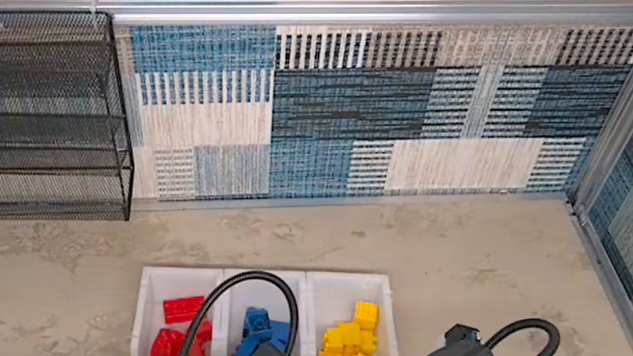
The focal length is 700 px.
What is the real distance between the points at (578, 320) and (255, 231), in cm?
52.3
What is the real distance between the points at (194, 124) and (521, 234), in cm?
58.3
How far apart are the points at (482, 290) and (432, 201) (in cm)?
21.1
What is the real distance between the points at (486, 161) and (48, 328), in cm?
79.0
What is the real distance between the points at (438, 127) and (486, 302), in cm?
30.0
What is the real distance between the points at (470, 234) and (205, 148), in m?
0.474
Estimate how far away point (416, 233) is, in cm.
118.3
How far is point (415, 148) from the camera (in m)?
1.194
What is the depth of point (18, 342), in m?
1.055
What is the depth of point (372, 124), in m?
1.153
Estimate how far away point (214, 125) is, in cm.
115.2
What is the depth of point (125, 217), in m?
1.096
